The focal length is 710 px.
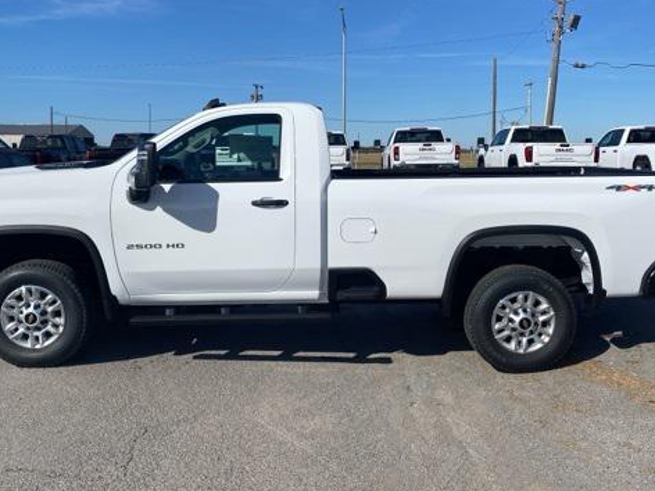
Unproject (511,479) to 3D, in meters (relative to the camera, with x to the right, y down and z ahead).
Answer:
(0.97, 1.23, 3.84)

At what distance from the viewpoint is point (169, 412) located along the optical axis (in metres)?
4.68

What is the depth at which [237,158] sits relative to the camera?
5.38 m

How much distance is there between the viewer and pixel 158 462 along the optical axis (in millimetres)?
3986

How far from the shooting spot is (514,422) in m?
4.57

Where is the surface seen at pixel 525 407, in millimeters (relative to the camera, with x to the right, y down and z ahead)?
(1314, 1074, 4820)

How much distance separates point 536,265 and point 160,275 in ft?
9.90

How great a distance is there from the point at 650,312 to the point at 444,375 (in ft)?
9.90

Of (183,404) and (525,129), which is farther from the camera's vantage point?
(525,129)

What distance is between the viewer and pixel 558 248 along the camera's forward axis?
18.9 feet

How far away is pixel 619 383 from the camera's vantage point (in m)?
5.28

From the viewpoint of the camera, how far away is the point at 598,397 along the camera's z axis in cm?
501

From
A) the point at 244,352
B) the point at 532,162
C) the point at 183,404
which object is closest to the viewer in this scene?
the point at 183,404

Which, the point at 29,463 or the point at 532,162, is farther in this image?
the point at 532,162

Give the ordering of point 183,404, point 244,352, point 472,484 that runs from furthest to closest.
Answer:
point 244,352
point 183,404
point 472,484

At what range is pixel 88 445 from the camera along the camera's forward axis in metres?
4.18

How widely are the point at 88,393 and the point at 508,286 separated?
10.3 feet

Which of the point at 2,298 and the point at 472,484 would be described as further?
the point at 2,298

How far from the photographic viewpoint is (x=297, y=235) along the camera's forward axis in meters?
5.31

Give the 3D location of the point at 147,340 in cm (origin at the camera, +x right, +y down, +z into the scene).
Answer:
(-160, 84, 631)

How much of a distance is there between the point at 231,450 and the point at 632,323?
4.43 m

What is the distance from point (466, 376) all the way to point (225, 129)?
2.61 metres

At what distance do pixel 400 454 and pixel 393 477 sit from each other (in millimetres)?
285
